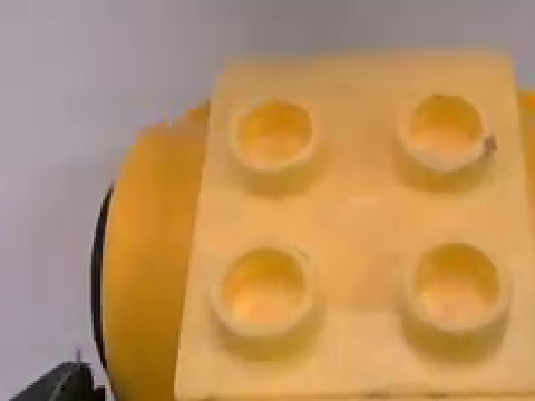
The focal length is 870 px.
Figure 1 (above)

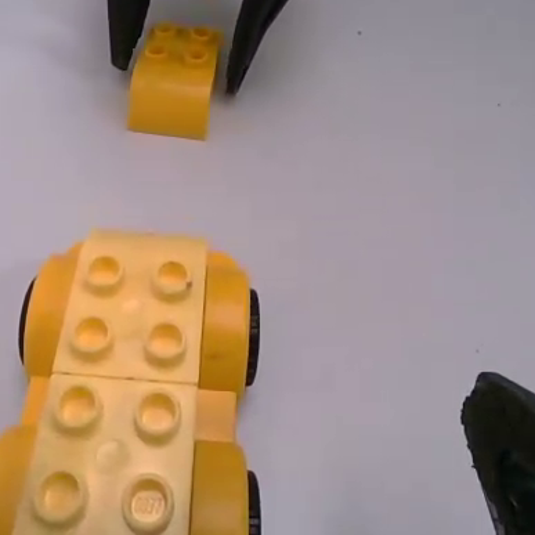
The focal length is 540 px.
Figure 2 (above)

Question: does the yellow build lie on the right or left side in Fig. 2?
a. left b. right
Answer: a.

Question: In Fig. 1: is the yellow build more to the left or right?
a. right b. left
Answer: a.

